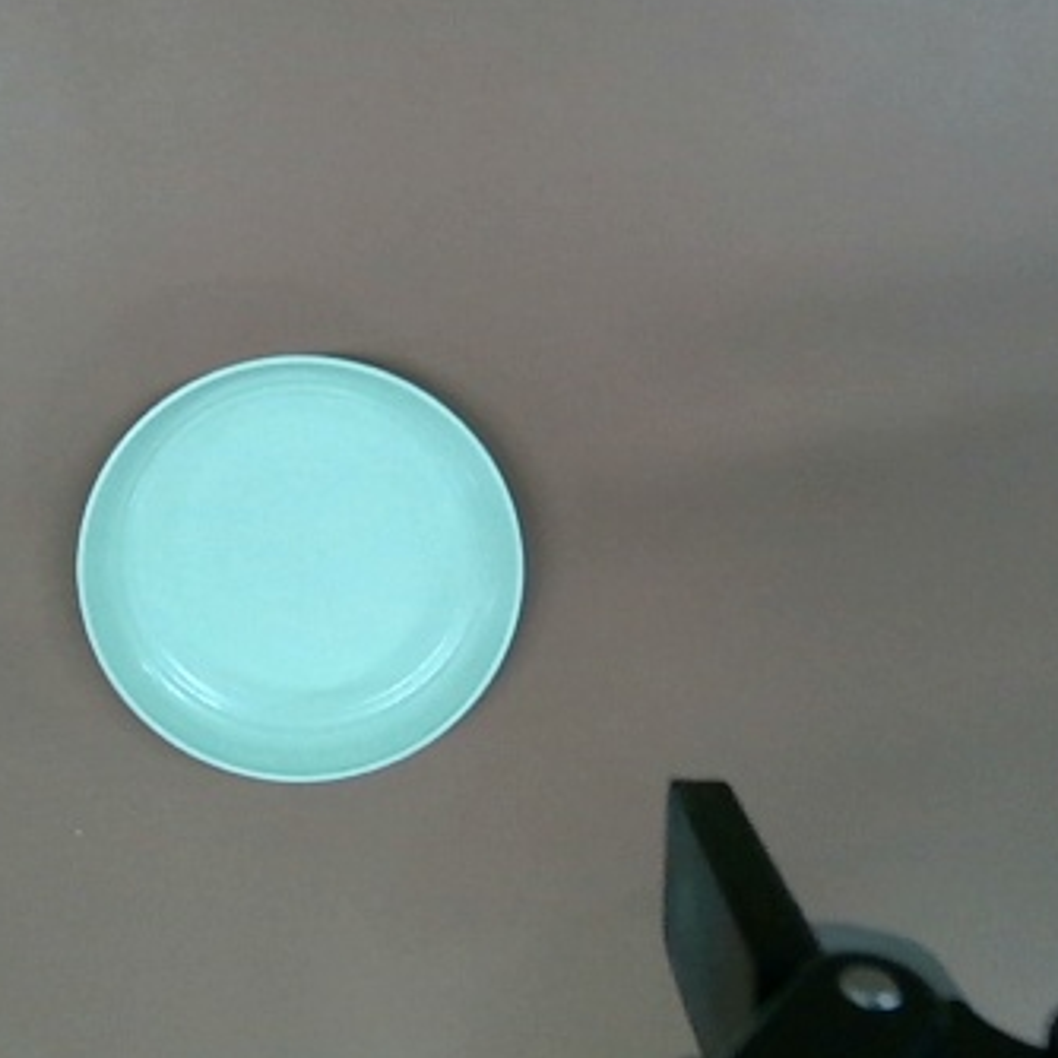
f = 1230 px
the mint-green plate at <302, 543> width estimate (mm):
197
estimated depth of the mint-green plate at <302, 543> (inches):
22.3
